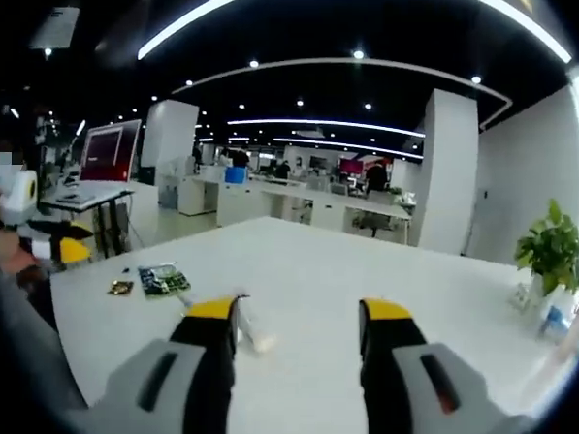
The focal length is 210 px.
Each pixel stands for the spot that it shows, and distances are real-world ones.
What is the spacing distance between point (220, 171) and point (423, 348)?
3.72m

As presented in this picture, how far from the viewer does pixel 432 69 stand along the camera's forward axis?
1.45 meters

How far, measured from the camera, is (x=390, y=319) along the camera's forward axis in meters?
0.08

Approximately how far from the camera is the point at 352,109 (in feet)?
13.12

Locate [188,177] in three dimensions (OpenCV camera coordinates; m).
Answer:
(-1.963, -0.749, 3.559)

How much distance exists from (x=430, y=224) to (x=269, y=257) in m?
2.32

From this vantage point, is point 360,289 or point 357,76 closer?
point 360,289

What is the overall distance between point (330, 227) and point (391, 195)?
1.58 metres

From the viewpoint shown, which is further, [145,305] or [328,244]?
[328,244]

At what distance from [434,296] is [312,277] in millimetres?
384

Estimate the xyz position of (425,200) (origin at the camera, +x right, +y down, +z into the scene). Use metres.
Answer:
(1.725, -0.205, 2.170)

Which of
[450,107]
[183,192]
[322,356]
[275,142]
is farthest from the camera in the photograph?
[275,142]

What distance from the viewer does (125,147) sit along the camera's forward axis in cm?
52.2

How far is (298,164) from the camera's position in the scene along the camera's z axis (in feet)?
17.30

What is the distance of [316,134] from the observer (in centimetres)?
494.1

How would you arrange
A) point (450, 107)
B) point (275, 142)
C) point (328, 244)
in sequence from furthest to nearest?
1. point (275, 142)
2. point (450, 107)
3. point (328, 244)

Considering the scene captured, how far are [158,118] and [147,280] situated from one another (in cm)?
508.5

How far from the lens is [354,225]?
10.471ft

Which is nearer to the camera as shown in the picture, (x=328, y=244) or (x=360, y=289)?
(x=360, y=289)

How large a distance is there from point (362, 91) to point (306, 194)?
2236 mm

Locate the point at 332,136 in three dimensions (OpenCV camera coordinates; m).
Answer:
(1.165, -2.220, 5.189)

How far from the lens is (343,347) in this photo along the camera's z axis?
11.88 inches

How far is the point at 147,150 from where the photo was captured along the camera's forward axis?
13.010ft
